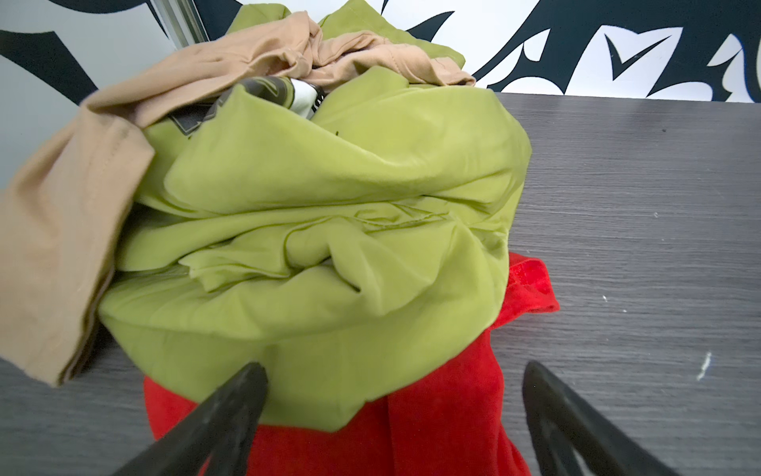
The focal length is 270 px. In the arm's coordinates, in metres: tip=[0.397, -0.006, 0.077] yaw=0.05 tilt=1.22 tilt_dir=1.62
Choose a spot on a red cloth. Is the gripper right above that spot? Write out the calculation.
Red cloth: pixel (432, 428)
Going straight down, the gripper lands at: (384, 409)
Offset right in the picture ≈ 0.021 m
Offset up in the picture ≈ -0.007 m
Picture right, in the arm's axes = (cos(yaw), sin(yaw)) = (cos(0.05), sin(0.05)) = (0.999, 0.050)
Picture up, in the arm's axes = (-sin(yaw), cos(yaw)) = (-0.050, 0.999)
Move = offset right · picture right + offset up · picture up = 0.021 · (0.999, 0.050) + (-0.007) · (-0.050, 0.999) = (0.021, -0.006) m
Goal = tip + move = (0.397, -0.006) + (0.021, -0.006) = (0.418, -0.012) m
Length of the move = √(0.021² + (-0.006)²) = 0.022 m
Lined up (within 0.02 m)? 0.022 ≥ 0.02, so no
